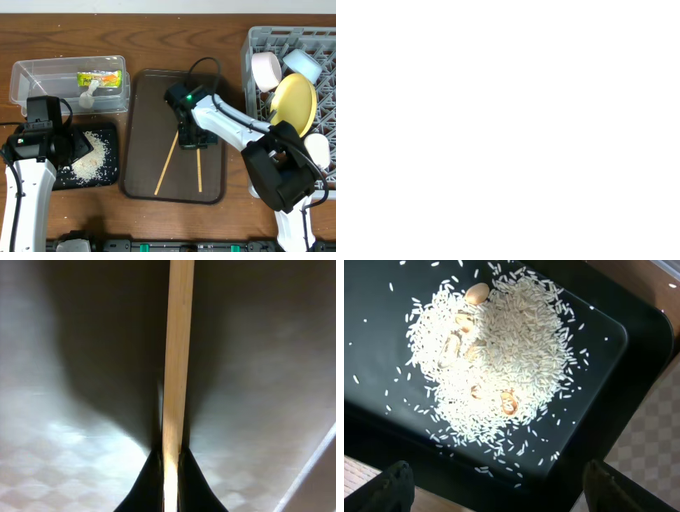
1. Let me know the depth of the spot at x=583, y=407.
23.4 cm
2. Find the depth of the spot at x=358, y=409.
20.9 cm
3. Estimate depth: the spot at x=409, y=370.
20.7 cm
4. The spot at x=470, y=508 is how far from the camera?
19.6 cm
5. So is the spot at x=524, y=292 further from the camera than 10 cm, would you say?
yes
